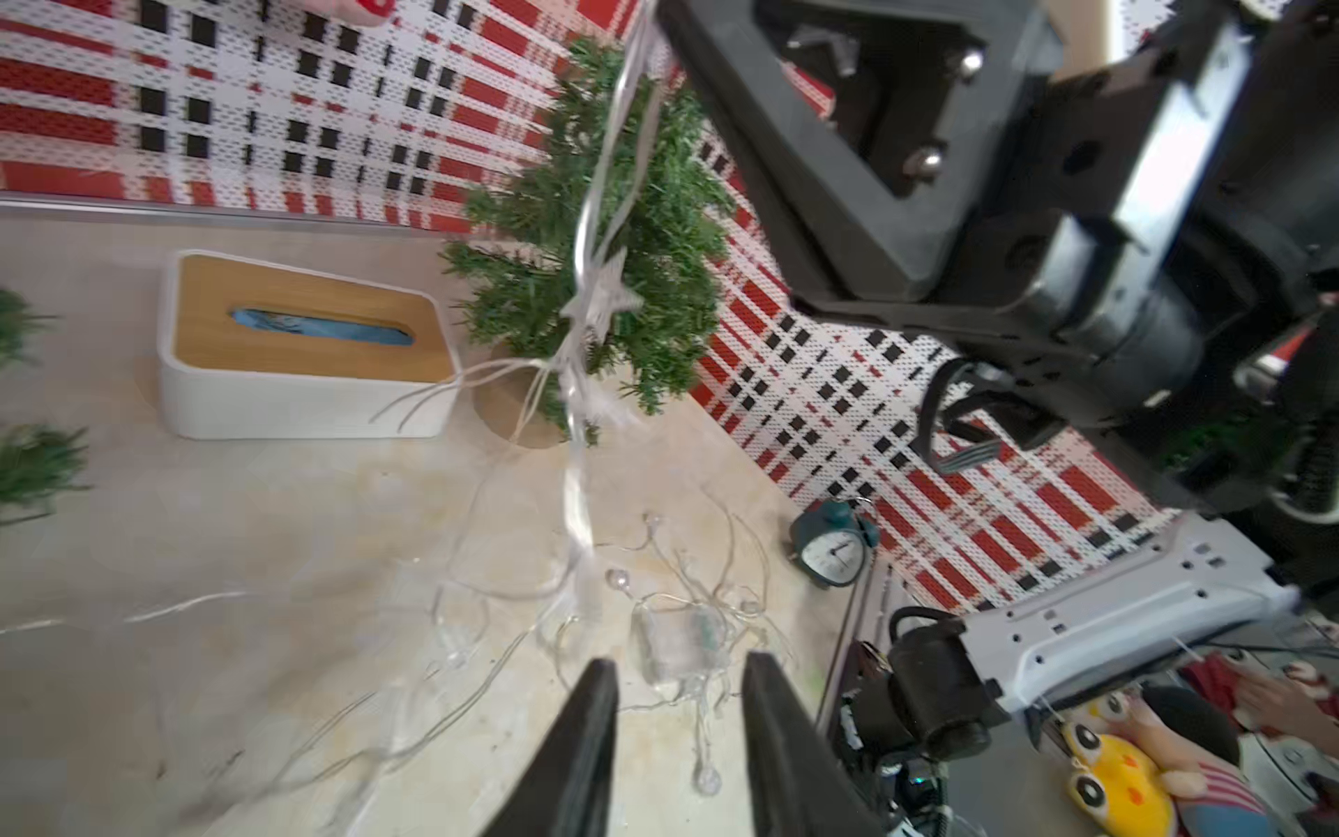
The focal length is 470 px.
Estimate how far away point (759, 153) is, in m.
0.11
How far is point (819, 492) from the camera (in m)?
0.77
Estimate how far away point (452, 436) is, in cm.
43.9
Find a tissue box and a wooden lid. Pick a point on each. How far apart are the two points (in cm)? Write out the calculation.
Tissue box: pixel (290, 350), depth: about 33.3 cm
Wooden lid: pixel (220, 286), depth: about 33.6 cm
Difference across the image: about 6.8 cm
Depth difference = 33.6 - 33.3 = 0.3 cm
Total distance = sqrt(difference across the image^2 + depth difference^2) = sqrt(6.8^2 + 0.3^2) = 6.8 cm
